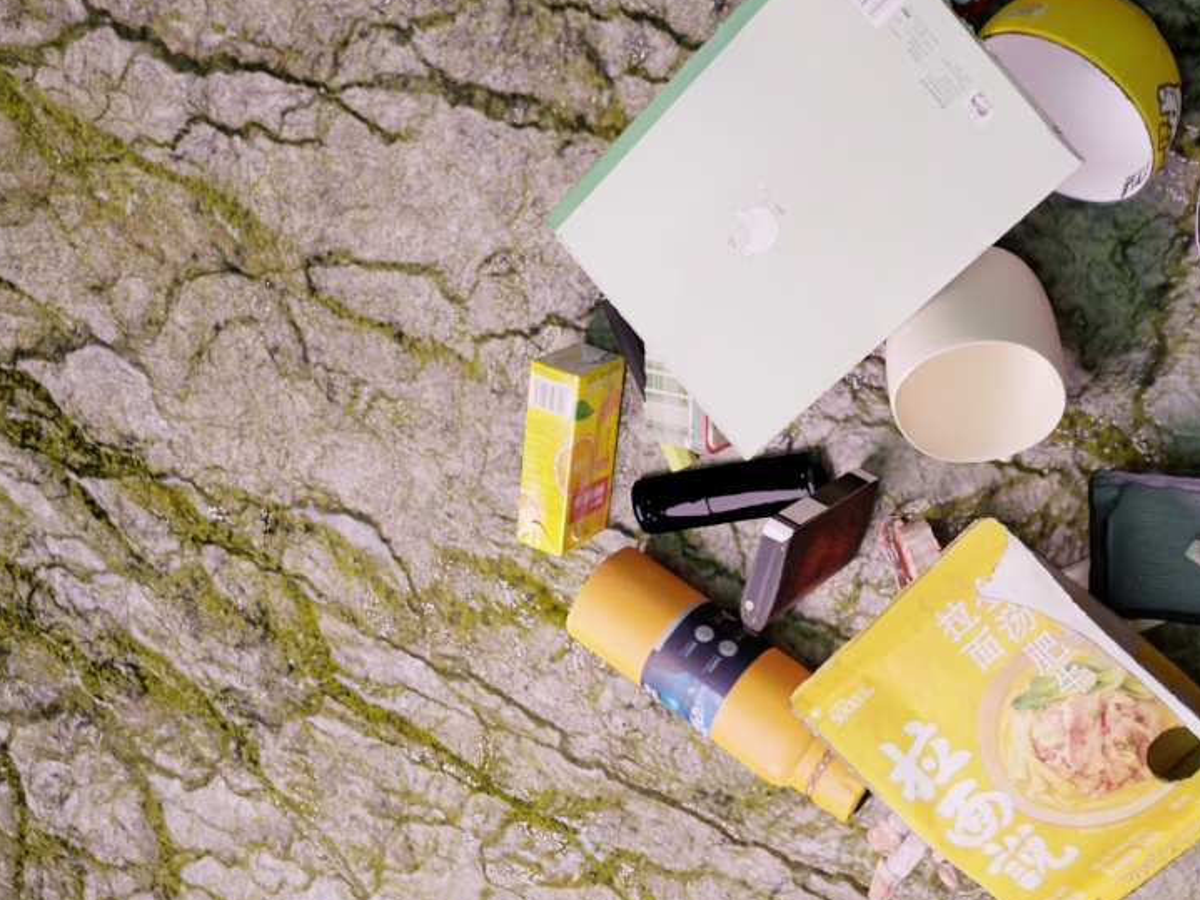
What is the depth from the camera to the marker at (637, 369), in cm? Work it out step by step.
Edges: (605, 300), (674, 470)
Physical size across the view ≈ 12.2 cm
Size in pixels = sqrt((674 - 605)^2 + (470 - 300)^2) = 183 px
Focal length ≈ 1530 px
Distance from the camera = focal length * physical size / size in pixels = 1530 * 12.2 / 183 = 102.0 cm
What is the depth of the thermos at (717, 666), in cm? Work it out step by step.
Edges: (580, 588), (866, 795)
Physical size across the view ≈ 23.9 cm
Size in pixels = sqrt((866 - 580)^2 + (795 - 588)^2) = 353 px
Distance from the camera = focal length * physical size / size in pixels = 1530 * 23.9 / 353 = 103.6 cm
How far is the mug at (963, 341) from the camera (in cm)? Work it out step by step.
Edges: (990, 247), (990, 461)
Physical size across the view ≈ 12.1 cm
Size in pixels = 461 - 247 = 214 px
Distance from the camera = focal length * physical size / size in pixels = 1530 * 12.1 / 214 = 86.5 cm
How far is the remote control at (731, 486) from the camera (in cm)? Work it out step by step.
Edges: (632, 507), (830, 475)
Physical size across the view ≈ 13.4 cm
Size in pixels = sqrt((830 - 632)^2 + (507 - 475)^2) = 201 px
Distance from the camera = focal length * physical size / size in pixels = 1530 * 13.4 / 201 = 102.0 cm
